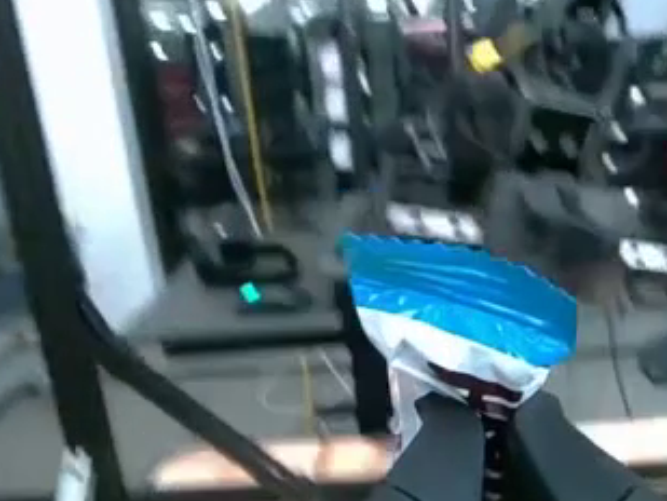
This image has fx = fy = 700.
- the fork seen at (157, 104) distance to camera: no fork in this image
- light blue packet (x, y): (454, 337)
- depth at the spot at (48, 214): 2.1 ft
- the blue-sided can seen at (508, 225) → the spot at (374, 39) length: not in the image
